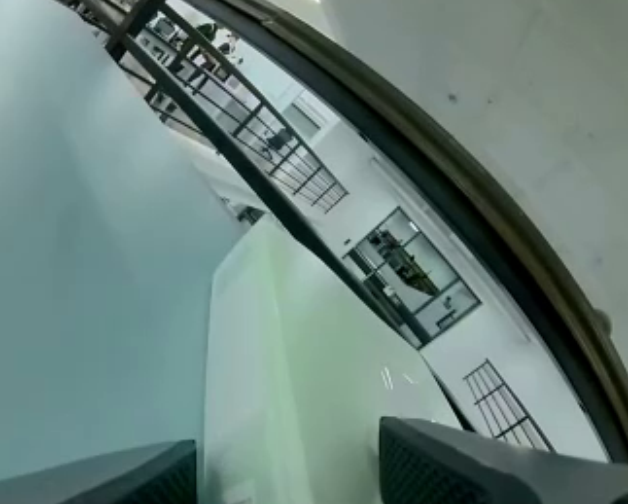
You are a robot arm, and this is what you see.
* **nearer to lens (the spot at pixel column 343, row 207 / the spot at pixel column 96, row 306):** the spot at pixel column 96, row 306
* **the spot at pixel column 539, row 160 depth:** 331 cm
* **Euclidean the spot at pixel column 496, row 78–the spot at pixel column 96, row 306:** 418 cm
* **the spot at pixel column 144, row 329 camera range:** 13 cm
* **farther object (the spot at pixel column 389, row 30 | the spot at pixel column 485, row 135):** the spot at pixel column 485, row 135
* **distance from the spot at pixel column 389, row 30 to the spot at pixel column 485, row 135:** 192 cm
